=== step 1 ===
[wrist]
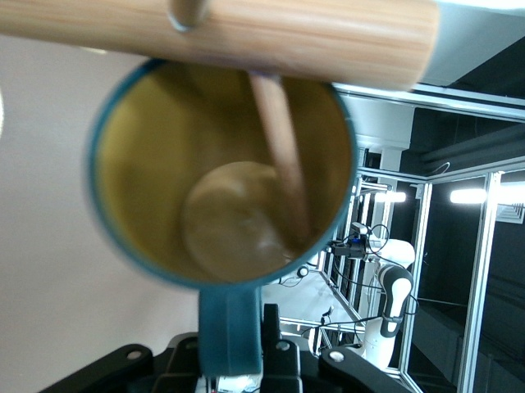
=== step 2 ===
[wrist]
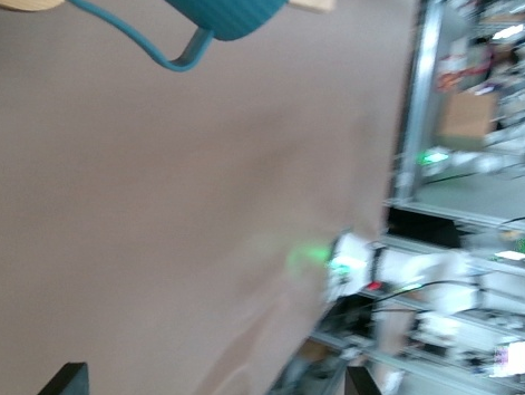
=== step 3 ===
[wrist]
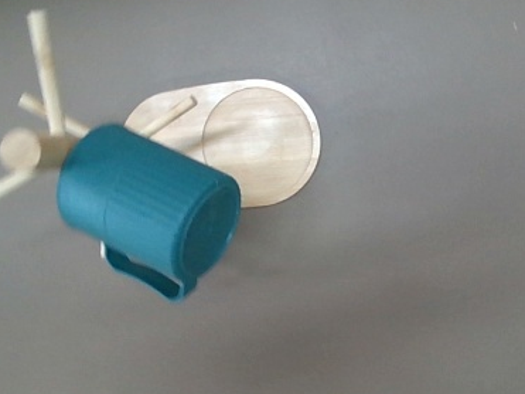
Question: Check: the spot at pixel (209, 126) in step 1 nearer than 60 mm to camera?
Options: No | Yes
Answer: No

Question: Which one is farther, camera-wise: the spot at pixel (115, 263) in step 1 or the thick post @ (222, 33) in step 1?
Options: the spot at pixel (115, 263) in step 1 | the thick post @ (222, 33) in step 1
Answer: the spot at pixel (115, 263) in step 1

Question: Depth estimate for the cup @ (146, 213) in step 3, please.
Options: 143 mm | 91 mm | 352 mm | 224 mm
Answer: 352 mm

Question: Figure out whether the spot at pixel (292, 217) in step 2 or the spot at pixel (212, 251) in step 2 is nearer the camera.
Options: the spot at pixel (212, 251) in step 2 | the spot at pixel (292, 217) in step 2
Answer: the spot at pixel (212, 251) in step 2

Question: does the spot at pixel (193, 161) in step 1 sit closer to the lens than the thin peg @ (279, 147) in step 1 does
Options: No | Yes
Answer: No

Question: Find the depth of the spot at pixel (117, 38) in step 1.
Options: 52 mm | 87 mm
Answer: 87 mm

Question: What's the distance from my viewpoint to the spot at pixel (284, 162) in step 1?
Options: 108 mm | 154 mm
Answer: 108 mm

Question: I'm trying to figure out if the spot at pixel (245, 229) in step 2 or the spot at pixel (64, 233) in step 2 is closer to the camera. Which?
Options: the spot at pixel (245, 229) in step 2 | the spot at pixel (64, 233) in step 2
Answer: the spot at pixel (64, 233) in step 2

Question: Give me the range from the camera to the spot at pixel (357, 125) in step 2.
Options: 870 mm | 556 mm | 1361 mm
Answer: 1361 mm

